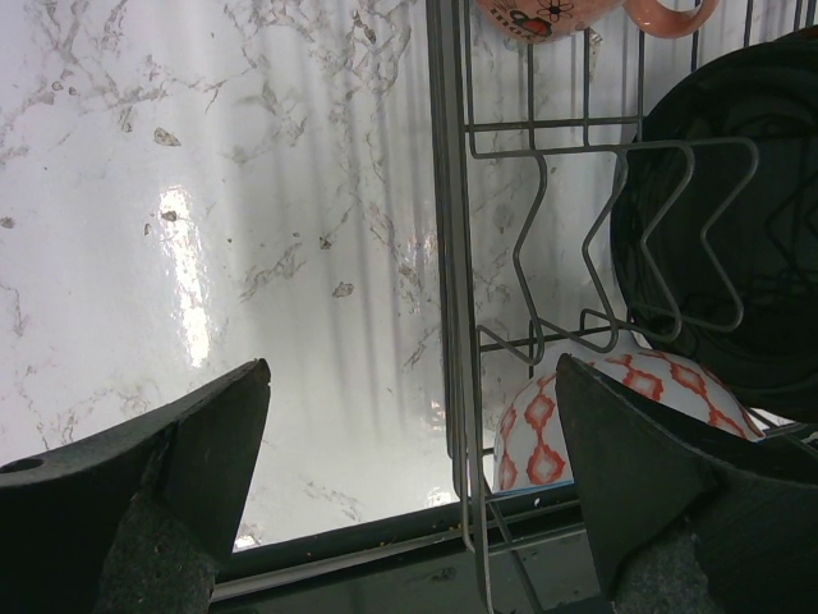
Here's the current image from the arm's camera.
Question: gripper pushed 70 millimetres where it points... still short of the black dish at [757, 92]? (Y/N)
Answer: Y

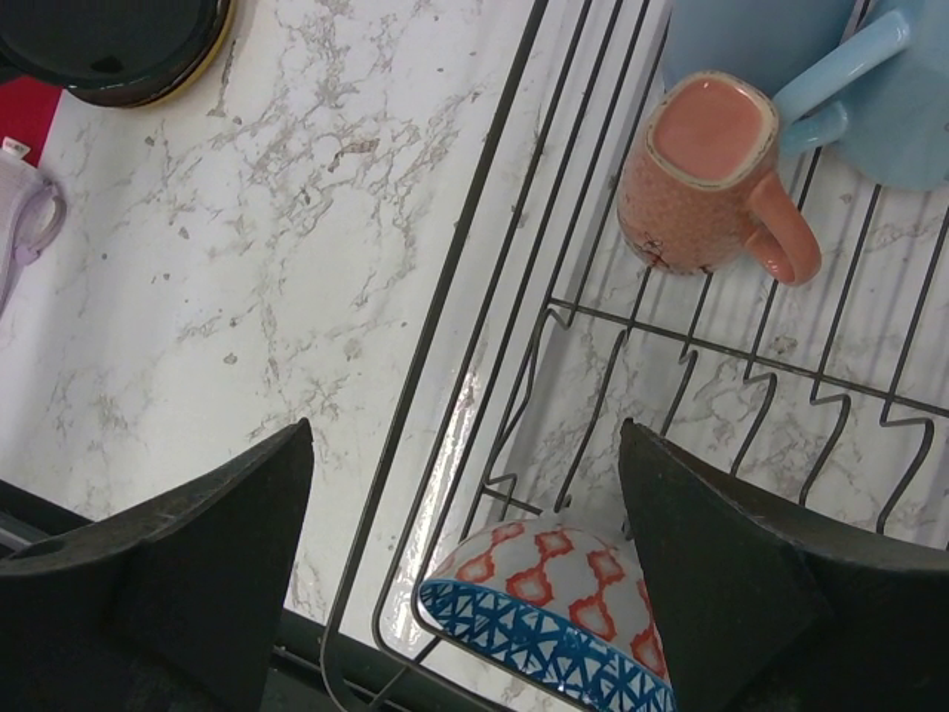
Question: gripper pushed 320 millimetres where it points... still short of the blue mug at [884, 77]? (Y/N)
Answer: N

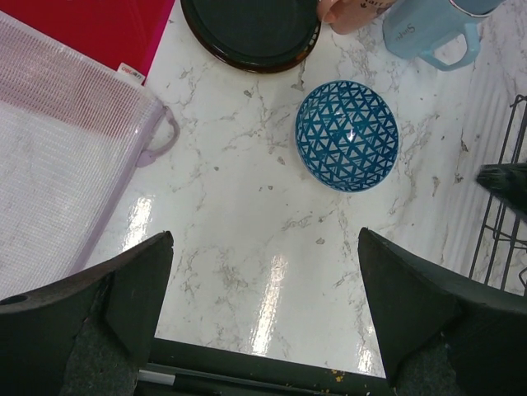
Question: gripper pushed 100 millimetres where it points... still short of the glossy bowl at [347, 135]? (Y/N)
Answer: Y

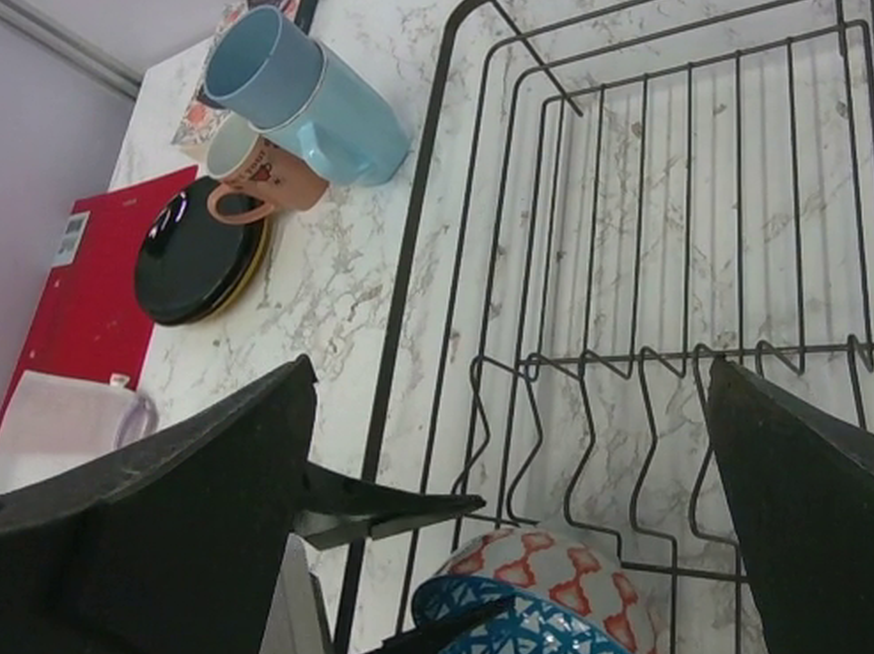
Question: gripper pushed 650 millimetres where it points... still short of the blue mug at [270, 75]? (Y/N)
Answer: N

